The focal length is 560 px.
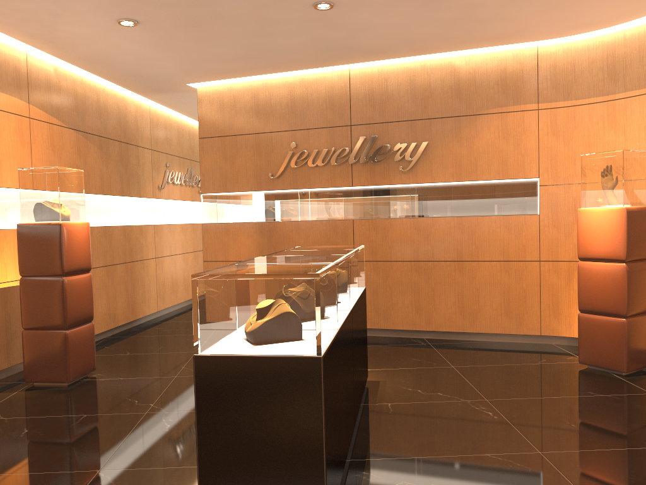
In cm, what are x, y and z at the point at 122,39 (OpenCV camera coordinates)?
(-201, -203, 559)

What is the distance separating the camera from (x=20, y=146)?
5680 millimetres

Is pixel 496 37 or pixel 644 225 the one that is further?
pixel 496 37

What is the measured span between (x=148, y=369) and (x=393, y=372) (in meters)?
2.46

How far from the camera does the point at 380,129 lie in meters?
6.73

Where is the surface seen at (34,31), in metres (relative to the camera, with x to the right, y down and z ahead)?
(-2.73, -2.00, 5.29)

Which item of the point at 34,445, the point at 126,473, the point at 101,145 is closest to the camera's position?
the point at 126,473

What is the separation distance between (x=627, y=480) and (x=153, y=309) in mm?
6950

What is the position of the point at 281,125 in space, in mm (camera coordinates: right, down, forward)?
(-529, -1489, 7156)

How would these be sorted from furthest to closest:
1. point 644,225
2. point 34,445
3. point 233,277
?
point 644,225 > point 34,445 > point 233,277

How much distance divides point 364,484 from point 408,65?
495cm

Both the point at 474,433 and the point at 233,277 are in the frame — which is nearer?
the point at 233,277

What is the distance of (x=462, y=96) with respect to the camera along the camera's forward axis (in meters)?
6.40

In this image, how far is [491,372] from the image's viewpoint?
520cm

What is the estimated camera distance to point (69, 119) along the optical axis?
6.52m

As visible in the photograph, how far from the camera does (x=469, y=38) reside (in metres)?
5.87

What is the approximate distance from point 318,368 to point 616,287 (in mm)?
3582

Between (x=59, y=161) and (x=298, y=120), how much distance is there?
2.84 m

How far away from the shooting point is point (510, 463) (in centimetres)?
329

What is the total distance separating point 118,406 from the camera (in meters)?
4.51

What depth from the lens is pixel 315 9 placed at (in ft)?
16.2

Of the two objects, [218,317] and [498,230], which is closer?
[218,317]

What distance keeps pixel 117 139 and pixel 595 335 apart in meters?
6.24
